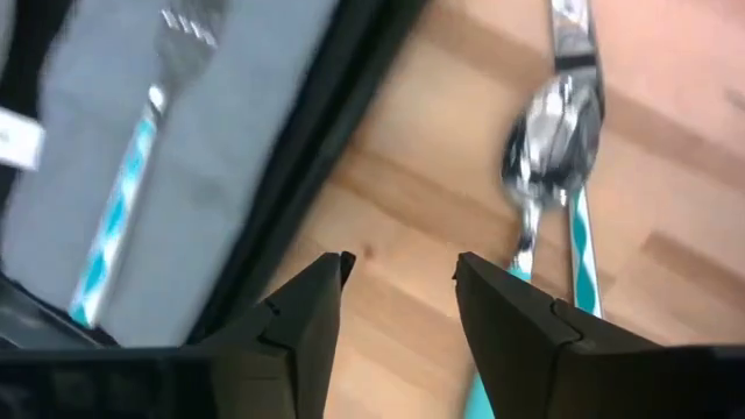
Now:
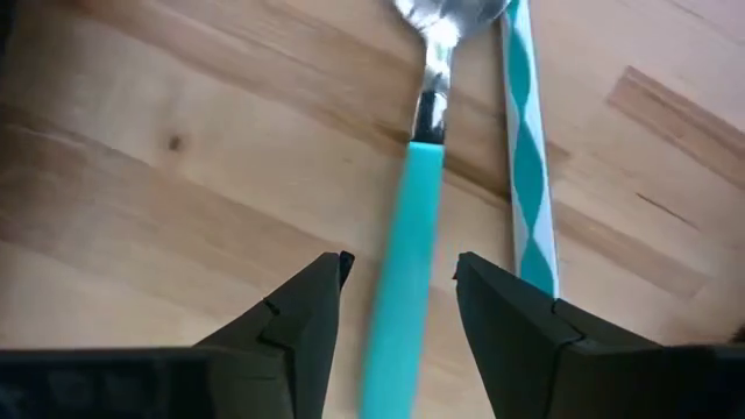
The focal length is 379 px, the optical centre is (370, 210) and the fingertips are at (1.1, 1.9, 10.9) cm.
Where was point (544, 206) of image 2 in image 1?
[596, 314]
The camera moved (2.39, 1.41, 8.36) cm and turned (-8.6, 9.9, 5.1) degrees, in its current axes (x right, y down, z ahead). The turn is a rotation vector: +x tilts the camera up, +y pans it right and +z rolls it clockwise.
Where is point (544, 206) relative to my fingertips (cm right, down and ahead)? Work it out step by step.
Match in image 1: (596, 314)
Lens distortion: small, but the parallax is too slight for a reliable depth
Depth ≈ 11.5 cm
Right of the camera = (x - centre x) × depth / focal length = (544 - 370) × 11.5 / 379 = 5.3 cm
Down from the camera = (y - centre y) × depth / focal length = (206 - 210) × 11.5 / 379 = -0.1 cm
Offset = (right, down, depth) - fingertips = (5.3, -0.1, 11.5) - (1.1, 1.9, 10.9) = (4.2, -2.0, 0.6) cm
Would closing now pinch that exact spot? maybe
